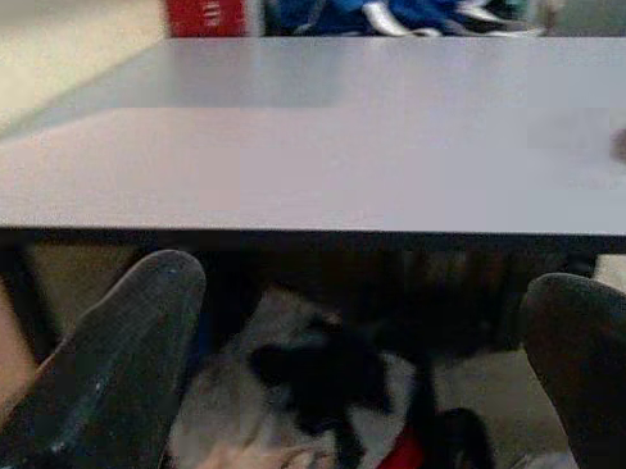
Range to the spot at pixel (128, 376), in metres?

0.068

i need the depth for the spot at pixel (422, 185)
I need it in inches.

15.1

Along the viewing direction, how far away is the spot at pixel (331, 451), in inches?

27.1

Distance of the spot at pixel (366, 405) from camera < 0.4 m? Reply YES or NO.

NO.

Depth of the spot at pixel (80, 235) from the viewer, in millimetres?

343

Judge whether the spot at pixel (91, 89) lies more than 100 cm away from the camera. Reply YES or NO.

NO.

